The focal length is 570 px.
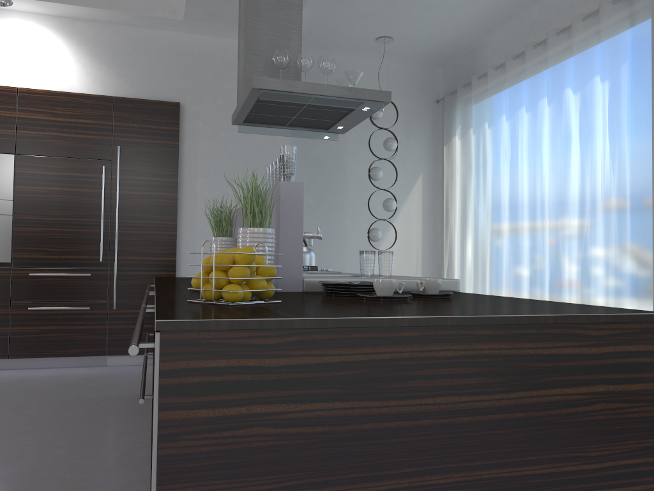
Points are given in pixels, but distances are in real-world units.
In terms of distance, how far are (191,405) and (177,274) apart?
4.49 m

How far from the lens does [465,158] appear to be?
6.58 m

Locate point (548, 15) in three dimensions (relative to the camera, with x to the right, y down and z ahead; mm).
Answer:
(2089, -2173, 5346)

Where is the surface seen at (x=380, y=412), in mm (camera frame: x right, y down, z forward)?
(116, 361, 1223)

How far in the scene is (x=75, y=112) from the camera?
16.9 ft

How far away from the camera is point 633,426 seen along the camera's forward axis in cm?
142

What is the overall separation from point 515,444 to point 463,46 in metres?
6.02

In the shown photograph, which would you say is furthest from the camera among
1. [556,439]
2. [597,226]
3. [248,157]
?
[248,157]

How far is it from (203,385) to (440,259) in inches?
250

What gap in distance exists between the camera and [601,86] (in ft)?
14.9

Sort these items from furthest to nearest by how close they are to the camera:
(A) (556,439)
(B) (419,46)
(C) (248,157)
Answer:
(B) (419,46) > (C) (248,157) > (A) (556,439)

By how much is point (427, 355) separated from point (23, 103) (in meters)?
5.01

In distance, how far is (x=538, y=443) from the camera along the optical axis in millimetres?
1336

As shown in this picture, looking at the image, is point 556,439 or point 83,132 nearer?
point 556,439

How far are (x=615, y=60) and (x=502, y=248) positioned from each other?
2.11 metres

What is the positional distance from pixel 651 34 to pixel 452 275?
11.3 ft

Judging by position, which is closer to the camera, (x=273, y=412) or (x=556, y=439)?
(x=273, y=412)

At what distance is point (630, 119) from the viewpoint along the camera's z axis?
431 centimetres

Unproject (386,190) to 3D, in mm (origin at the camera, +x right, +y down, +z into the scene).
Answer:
(668, -611, 6338)

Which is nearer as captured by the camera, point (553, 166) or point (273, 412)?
point (273, 412)

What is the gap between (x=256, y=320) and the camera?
1145 millimetres

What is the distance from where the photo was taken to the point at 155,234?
17.5ft

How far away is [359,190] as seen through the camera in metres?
6.93
